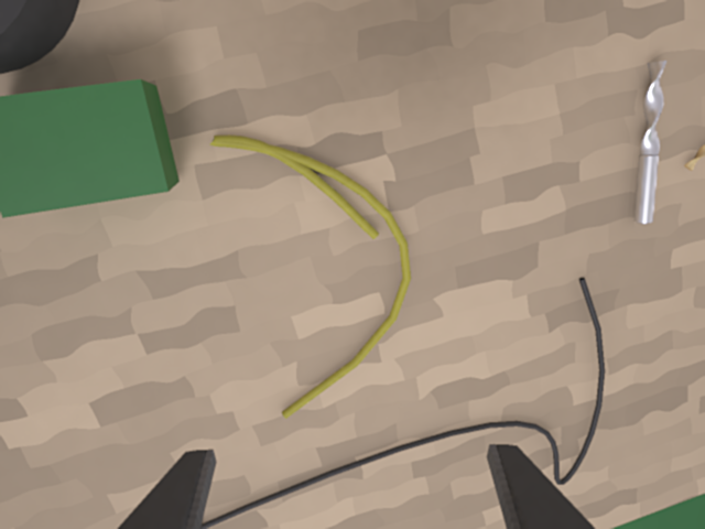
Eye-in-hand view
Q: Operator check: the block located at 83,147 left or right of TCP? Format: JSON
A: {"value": "left"}
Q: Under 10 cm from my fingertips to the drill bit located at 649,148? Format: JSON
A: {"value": false}
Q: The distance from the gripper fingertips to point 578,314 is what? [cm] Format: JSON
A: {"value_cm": 24}
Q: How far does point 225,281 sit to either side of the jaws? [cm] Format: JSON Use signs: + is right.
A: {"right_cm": -7}
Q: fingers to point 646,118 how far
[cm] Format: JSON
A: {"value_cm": 27}
